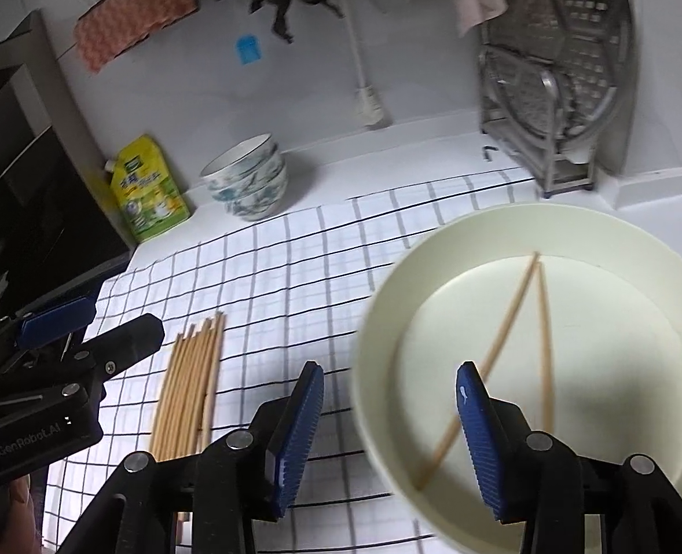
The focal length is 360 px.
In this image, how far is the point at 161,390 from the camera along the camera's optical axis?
34.7 centimetres

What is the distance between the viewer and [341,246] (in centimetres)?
42.2

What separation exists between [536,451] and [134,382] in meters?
0.438

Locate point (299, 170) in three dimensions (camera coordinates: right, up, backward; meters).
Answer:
(-0.073, 0.180, -0.585)

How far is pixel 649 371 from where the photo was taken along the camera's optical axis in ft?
0.632

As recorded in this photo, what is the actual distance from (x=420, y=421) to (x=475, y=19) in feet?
1.480

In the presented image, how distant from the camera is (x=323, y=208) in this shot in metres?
0.447

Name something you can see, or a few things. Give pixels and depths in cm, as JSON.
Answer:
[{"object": "white counter", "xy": [677, 220], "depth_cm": 30.1}]

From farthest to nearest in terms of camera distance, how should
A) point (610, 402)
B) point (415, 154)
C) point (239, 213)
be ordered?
point (415, 154) → point (239, 213) → point (610, 402)

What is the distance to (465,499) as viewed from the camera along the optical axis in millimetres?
187

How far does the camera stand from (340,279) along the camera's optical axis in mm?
388

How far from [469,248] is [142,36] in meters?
0.557

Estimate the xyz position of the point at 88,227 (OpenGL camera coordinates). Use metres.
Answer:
(-0.470, 0.095, -0.531)

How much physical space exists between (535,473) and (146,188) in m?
0.669

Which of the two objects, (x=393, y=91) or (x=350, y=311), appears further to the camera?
(x=393, y=91)

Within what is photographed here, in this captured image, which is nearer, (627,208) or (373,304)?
(373,304)

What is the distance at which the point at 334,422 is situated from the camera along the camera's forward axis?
27.8cm

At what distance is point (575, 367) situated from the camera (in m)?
0.221
